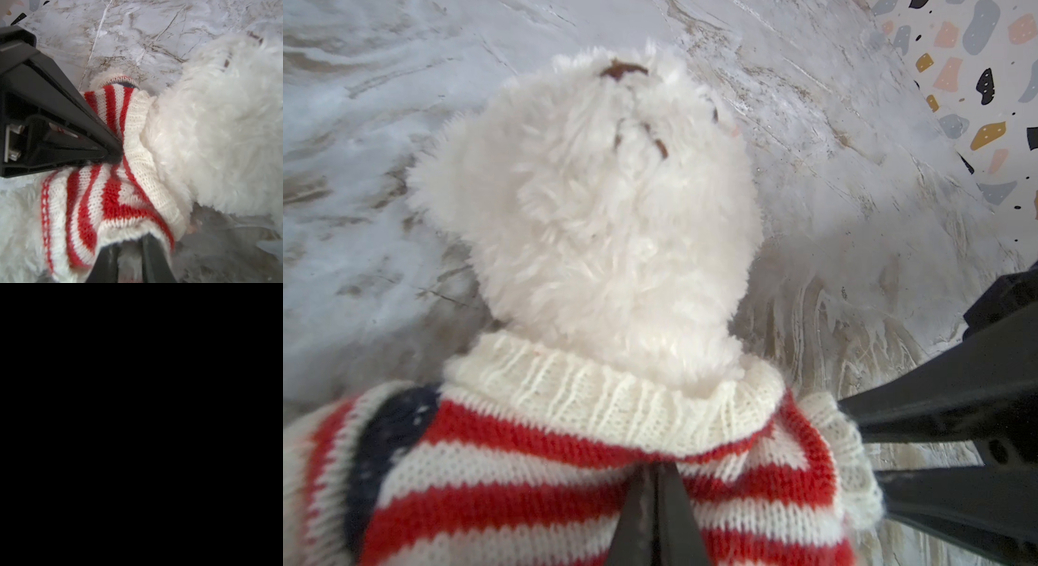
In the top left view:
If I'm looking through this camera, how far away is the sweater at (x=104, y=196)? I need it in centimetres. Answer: I'd estimate 8.8 centimetres.
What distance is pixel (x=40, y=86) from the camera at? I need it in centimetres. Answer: Roughly 7.9 centimetres from the viewpoint.
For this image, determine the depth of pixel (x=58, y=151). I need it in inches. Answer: It's roughly 4.3 inches from the lens.
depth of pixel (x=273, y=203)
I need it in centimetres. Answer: 8.7 centimetres.
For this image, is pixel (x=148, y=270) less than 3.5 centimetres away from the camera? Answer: no
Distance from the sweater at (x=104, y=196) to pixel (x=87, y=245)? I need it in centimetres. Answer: Best guess: 2.6 centimetres.
